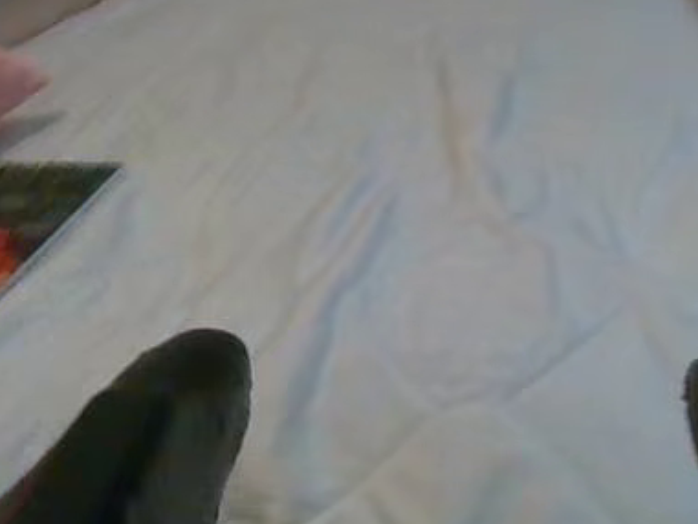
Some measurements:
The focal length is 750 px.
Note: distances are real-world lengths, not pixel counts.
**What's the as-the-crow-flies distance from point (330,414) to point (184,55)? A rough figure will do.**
23 inches

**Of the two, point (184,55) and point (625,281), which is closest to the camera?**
point (625,281)

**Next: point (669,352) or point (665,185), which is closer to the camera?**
point (669,352)

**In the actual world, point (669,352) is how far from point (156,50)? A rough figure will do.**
27 inches

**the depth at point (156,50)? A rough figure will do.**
34 inches

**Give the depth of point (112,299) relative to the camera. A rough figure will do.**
17 inches

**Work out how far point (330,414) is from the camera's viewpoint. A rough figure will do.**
13 inches

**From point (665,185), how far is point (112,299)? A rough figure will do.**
13 inches

